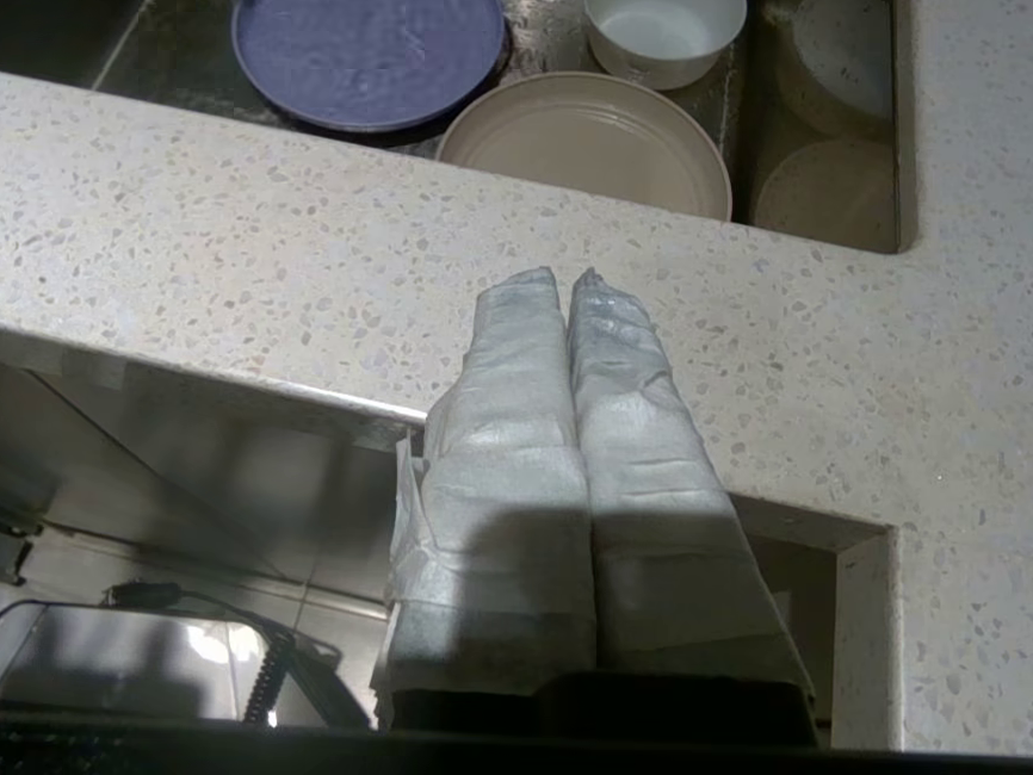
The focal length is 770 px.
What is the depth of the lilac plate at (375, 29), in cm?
57.6
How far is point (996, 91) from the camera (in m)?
0.30
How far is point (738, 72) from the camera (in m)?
0.58
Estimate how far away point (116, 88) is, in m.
0.56
